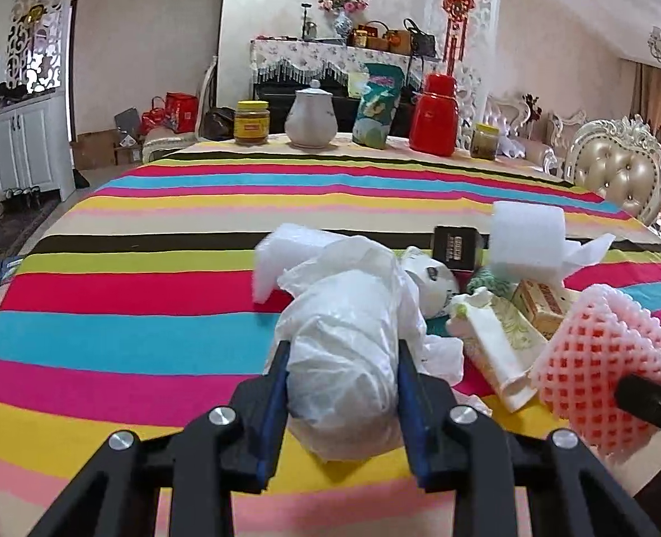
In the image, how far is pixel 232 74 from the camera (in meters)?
2.323

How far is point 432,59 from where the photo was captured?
94.90 inches

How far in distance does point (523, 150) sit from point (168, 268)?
11.014 feet

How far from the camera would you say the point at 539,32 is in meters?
2.746

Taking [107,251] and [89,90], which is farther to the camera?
[89,90]

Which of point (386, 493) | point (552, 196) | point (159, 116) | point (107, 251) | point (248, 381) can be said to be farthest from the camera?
point (159, 116)

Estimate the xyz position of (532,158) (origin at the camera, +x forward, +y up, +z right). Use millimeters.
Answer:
(2811, 1074, 1952)

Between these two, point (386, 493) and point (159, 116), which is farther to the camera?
point (159, 116)

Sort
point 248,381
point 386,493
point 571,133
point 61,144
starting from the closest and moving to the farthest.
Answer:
point 248,381
point 386,493
point 61,144
point 571,133

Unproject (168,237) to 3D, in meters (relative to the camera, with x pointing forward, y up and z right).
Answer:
(0.370, 0.036, -0.189)

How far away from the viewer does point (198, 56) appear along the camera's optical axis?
3.048 meters

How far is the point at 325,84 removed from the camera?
7.573 feet

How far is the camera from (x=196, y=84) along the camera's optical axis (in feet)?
10.543

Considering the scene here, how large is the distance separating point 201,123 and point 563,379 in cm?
285.6

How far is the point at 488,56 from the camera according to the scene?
6.417ft

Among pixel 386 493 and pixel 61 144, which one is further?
pixel 61 144

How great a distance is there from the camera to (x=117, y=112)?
121.78 inches

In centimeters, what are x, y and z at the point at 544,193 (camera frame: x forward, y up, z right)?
(71.9, 18.6, 52.6)

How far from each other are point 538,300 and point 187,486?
25.2 centimetres

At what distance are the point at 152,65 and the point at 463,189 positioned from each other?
3831 millimetres

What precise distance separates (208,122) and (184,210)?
222.5 centimetres

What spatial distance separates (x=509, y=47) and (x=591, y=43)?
1.710 meters

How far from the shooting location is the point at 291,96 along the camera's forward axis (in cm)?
211.4
